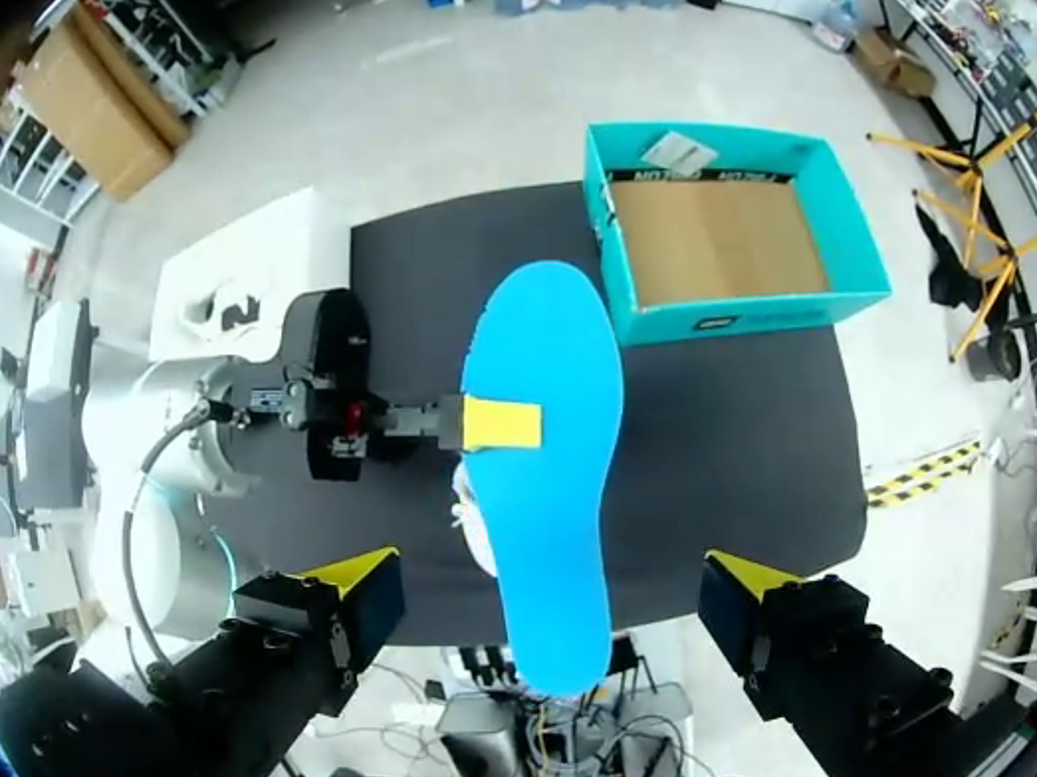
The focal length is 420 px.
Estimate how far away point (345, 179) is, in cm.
150.6
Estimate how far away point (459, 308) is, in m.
0.609
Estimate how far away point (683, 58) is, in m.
1.539
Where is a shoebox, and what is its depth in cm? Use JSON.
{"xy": [730, 228], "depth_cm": 60.2}
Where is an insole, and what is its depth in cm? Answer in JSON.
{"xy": [544, 347], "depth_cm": 22.9}
